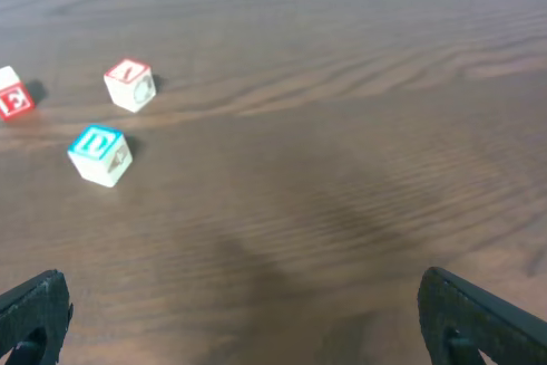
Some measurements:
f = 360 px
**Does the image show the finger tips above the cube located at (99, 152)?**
No.

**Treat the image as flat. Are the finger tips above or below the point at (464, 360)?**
Above.

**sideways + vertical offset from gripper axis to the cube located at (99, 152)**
99 mm to the left, 26 mm down.

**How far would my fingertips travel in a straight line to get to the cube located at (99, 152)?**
193 mm.

